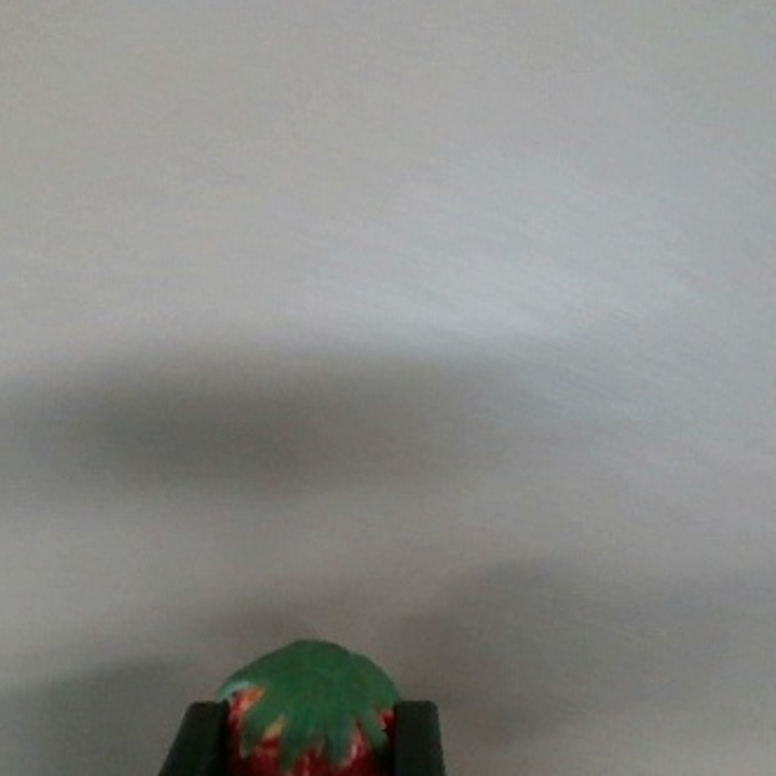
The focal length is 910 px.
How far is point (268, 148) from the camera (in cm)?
17.9
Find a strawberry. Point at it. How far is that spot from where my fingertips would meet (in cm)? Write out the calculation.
Where the fingertips would meet: at (311, 753), depth ≈ 16.4 cm
Strawberry: at (308, 749), depth ≈ 13.8 cm
Ahead = object depth - fingertip depth = 13.8 - 16.4 = -2.6 cm
Right of the fingertips ≈ 0.1 cm
Down from the fingertips ≈ -1.0 cm
Straight-line distance = √(ahead² + right² + down²) = √((-2.6)² + 0.1² + (-1.0)²) = 2.8 cm
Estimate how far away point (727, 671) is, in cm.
18.4
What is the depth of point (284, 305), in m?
0.181
